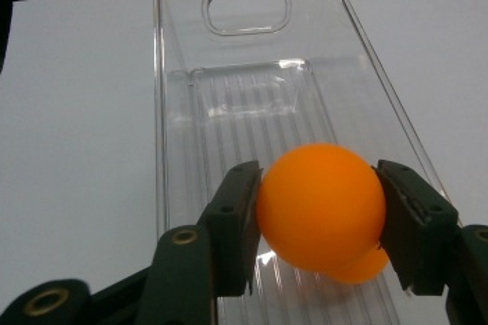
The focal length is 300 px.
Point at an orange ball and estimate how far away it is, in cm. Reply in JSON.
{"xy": [321, 209], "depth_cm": 7.8}
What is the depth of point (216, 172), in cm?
18.9
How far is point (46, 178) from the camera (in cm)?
18.2
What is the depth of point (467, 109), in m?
0.229
